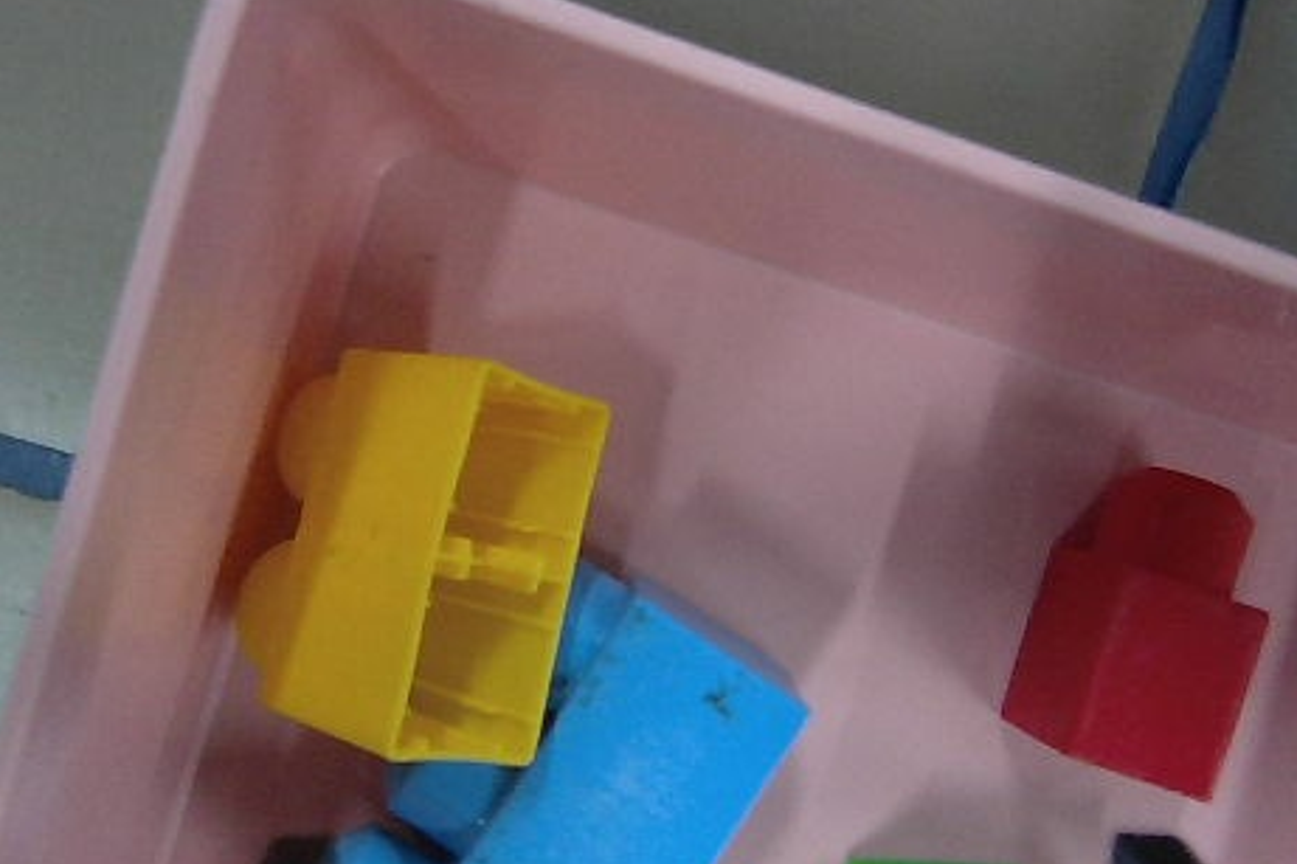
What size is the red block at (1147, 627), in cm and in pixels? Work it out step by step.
True size ≈ 5.8 cm
Edge pixels: (1102, 763), (1196, 480)
Size in pixels = √((1196 - 1102)² + (763 - 480)²) = 298 px
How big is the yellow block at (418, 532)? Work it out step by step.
True size ≈ 6.3 cm
Edge pixels: (372, 748), (457, 358)
Size in pixels = √((457 - 372)² + (748 - 358)²) = 399 px
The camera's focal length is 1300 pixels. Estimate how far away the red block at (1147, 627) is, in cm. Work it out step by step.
Depth = focal length · true size / size in pixels = 1300 · 5.8 / 298 = 25.3 cm
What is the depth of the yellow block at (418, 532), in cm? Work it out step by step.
Depth = focal length · true size / size in pixels = 1300 · 6.3 / 399 = 20.5 cm
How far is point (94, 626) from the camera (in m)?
0.176
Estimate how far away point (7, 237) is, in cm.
25.6
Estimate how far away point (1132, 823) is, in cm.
27.9
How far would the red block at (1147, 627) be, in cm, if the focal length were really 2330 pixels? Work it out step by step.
Depth = focal length · true size / size in pixels = 2330 · 5.8 / 298 = 45.3 cm
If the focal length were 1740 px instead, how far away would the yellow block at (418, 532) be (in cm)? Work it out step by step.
Depth = focal length · true size / size in pixels = 1740 · 6.3 / 399 = 27.5 cm
